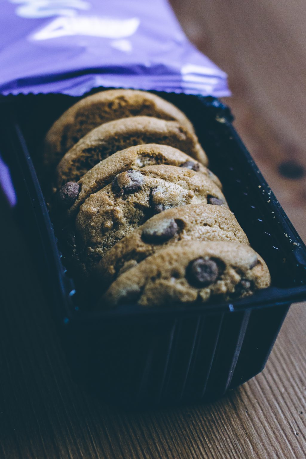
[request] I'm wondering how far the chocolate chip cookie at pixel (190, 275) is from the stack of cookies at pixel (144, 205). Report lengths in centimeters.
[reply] 4
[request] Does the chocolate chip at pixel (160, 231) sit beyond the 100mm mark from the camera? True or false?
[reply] true
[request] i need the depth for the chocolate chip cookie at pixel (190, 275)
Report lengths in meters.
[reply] 0.19
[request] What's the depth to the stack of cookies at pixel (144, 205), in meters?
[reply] 0.22
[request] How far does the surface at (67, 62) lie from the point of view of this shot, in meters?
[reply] 0.28
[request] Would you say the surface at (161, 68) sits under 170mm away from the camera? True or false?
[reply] false
